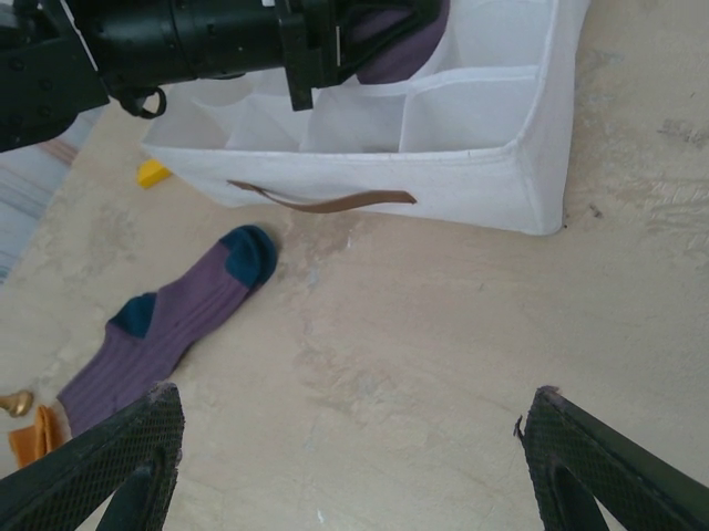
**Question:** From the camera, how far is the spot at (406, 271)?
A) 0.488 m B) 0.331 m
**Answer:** B)

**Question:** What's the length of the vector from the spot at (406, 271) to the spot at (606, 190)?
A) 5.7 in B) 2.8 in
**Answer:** A)

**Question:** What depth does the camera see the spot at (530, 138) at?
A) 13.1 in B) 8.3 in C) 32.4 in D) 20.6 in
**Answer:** B)

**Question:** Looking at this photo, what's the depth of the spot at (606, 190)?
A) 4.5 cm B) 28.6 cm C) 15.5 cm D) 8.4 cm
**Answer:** B)

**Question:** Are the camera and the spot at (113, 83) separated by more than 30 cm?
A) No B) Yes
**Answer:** A)

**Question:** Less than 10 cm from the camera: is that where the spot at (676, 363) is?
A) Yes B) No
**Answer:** B)

